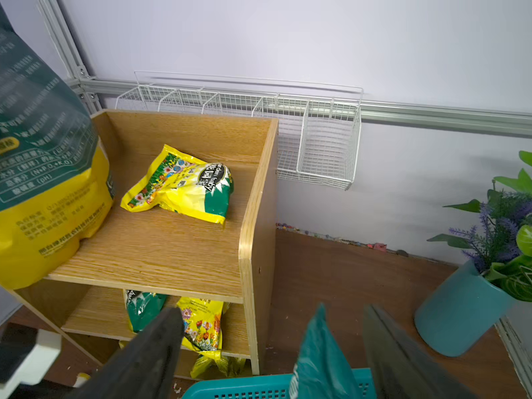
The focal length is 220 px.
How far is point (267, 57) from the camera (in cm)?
50.2
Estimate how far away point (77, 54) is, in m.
0.609
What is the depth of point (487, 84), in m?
0.429
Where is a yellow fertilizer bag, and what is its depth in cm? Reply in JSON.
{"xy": [31, 194], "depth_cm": 20.9}
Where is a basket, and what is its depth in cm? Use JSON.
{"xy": [266, 387], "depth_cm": 35.2}
